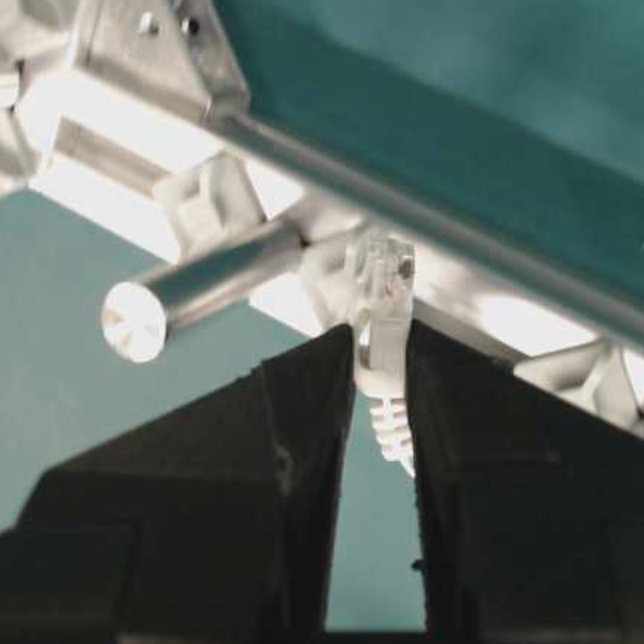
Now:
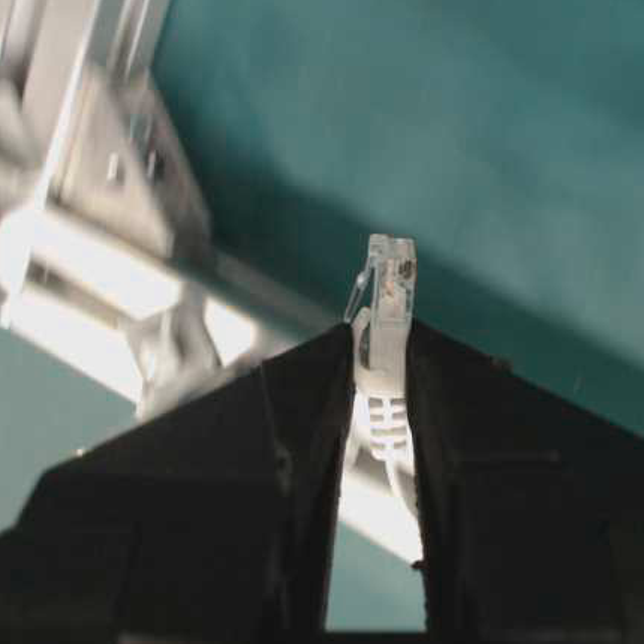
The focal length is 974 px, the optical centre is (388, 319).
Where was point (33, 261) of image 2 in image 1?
[64, 126]
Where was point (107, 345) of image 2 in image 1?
[142, 212]
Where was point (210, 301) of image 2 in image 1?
[251, 163]
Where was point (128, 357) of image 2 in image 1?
[165, 226]
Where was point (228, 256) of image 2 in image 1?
[270, 118]
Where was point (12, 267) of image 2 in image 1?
[43, 133]
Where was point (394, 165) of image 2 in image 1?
[444, 17]
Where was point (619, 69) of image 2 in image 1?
out of view
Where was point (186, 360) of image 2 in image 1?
[227, 223]
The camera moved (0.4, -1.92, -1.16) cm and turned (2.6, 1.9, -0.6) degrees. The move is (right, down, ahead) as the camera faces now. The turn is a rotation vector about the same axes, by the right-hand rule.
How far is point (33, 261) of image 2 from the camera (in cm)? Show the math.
Match in image 1: (64, 126)
Lens distortion: small
Without the rotation = (64, 126) rotated by (-2.6, -1.9, 0.6) degrees = (32, 166)
Shift in y = 166 - 261 = -95 px
Pixels from centre = 166 - 319 = -153 px
Depth = (focal length · move down - pixels from centre · move ahead) / shift = (974 · (-1.92) - (-153) · (-1.16)) / (-95) = (-1870.08 - 177.48) / (-95) = -2047.56 / (-95) = 21.6 cm
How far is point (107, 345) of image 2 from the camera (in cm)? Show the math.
Match in image 1: (142, 212)
Lens distortion: small
Without the rotation = (142, 212) rotated by (-2.6, -1.9, 0.6) degrees = (109, 253)
Shift in y = 253 - 345 = -92 px
Pixels from centre = 253 - 319 = -66 px
Depth = (focal length · move down - pixels from centre · move ahead) / shift = (974 · (-1.92) - (-66) · (-1.16)) / (-92) = (-1870.08 - 76.56) / (-92) = -1946.64 / (-92) = 21.2 cm
